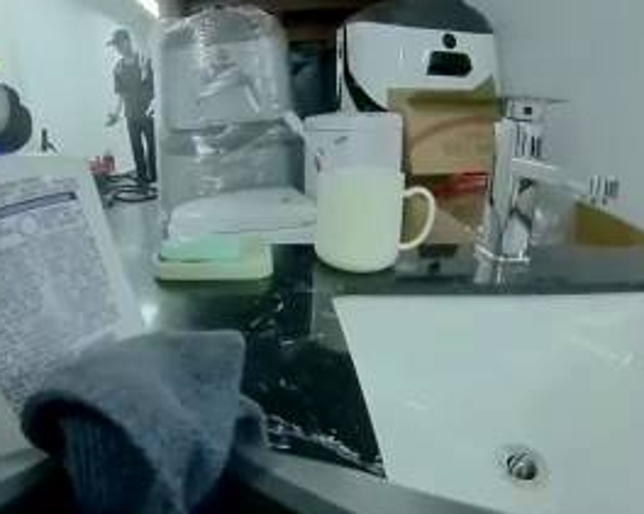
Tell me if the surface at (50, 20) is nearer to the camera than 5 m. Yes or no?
yes
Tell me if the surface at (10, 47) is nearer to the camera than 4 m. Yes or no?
yes
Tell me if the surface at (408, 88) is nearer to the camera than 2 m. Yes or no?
yes
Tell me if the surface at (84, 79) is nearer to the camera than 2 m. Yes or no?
no
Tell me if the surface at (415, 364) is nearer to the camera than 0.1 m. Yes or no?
no
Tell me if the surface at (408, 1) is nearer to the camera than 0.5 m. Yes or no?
no
